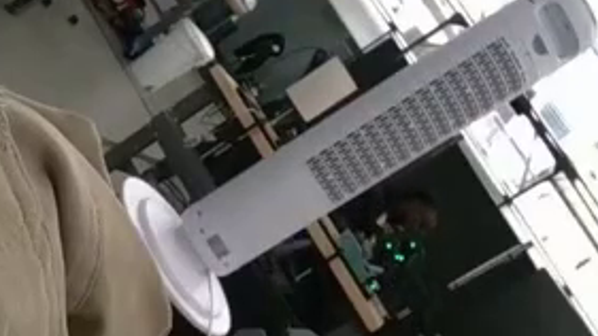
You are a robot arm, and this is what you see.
How far from the camera would you say the surface at (426,305) is? Answer in cm. Round it. Don't use digits.
Three hundred seventeen centimetres.
is the camera less than 300 centimetres away from the surface at (301,162)
Yep.
Estimate the camera's range to the surface at (209,196). Answer in cm. Round it. Don't use digits.
One hundred forty-three centimetres.
How far is the surface at (507,294) to the surface at (209,196)? Answer in cm. Round it. Don't use digits.
Two hundred centimetres.
Tell me the distance from the viewpoint to the surface at (447,73). Answer in cm. Round it. Don't use digits.
One hundred thirty-four centimetres.
The surface at (443,326) or the surface at (211,226): which one is farther away from the camera?
The surface at (443,326).
From where this photo was taken, how far away is the surface at (507,294)? Answer in cm. Round it. Don't use digits.
Three hundred four centimetres.
Kindly provide the distance between the surface at (443,326) and the surface at (301,162). Answer in cm. Round it. Don't use digits.
One hundred ninety-eight centimetres.
